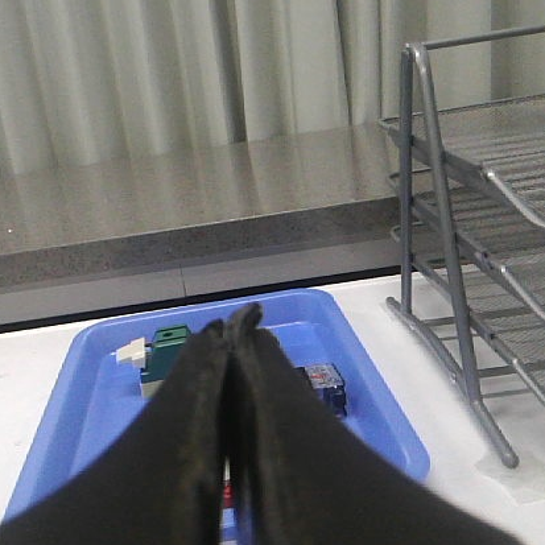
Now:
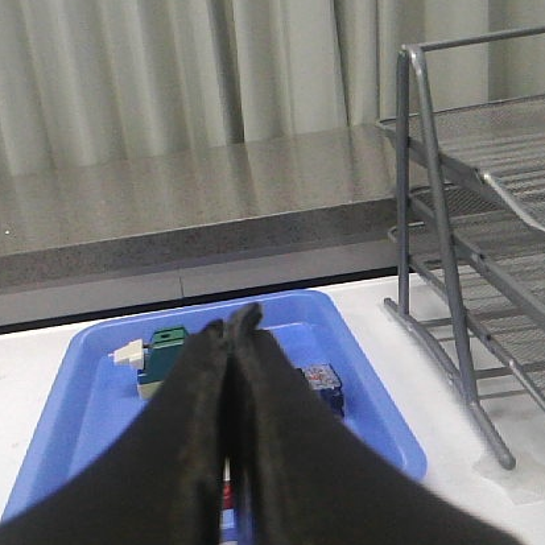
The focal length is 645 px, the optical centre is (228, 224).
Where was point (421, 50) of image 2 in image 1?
[425, 49]
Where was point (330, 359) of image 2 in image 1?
[332, 358]
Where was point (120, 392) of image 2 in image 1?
[122, 391]
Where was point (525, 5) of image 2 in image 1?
[529, 5]
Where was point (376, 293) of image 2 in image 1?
[379, 292]
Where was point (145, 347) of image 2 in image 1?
[148, 346]
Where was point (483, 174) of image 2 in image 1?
[487, 173]
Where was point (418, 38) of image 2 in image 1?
[422, 37]
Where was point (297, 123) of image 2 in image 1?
[299, 122]
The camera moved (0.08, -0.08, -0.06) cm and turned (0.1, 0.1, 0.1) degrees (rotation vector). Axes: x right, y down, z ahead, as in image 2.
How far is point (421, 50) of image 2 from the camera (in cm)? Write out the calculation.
Match in image 1: (425, 49)
Lens distortion: small
With the camera's turn undone = (425, 49) rotated by (-0.1, -0.1, -0.1) degrees = (423, 50)
Disparity in x = 423 - 421 = 2 px, too small to triangulate
Depth by eye ≈ 47.0 cm
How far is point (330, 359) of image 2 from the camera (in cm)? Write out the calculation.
Match in image 1: (332, 358)
Lens distortion: small
With the camera's turn undone = (332, 358) rotated by (-0.1, -0.1, -0.1) degrees = (331, 359)
Disparity in x = 331 - 330 = 1 px, too small to triangulate
Depth by eye ≈ 57.4 cm
